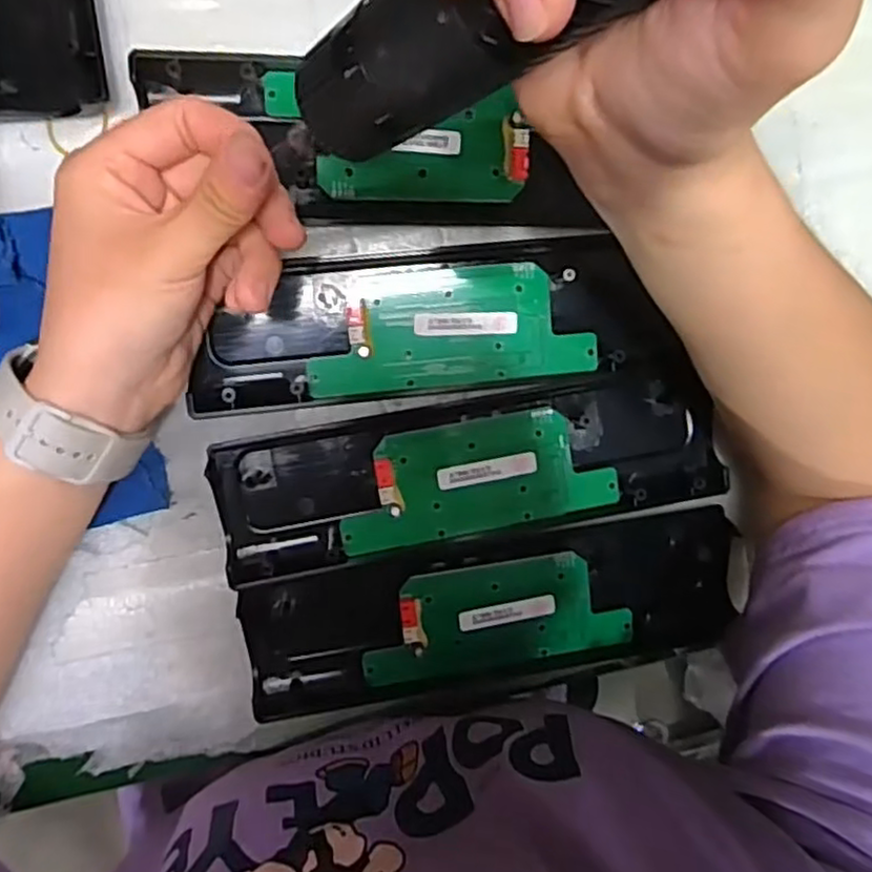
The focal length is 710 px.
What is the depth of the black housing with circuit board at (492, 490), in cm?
34.5
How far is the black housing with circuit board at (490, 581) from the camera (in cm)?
36.1
